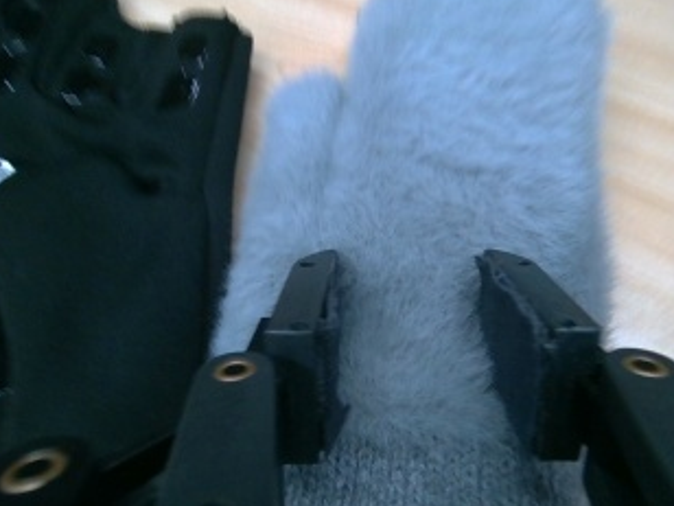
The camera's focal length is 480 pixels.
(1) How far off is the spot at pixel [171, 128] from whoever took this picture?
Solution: Approx. 14.1 cm
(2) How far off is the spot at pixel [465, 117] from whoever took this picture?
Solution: Approx. 15.2 cm
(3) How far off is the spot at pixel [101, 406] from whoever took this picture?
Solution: Approx. 10.1 cm
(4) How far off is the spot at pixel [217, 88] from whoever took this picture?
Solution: Approx. 14.7 cm
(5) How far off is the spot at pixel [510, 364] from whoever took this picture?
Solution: Approx. 8.3 cm
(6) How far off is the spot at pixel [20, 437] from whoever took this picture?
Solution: Approx. 8.2 cm
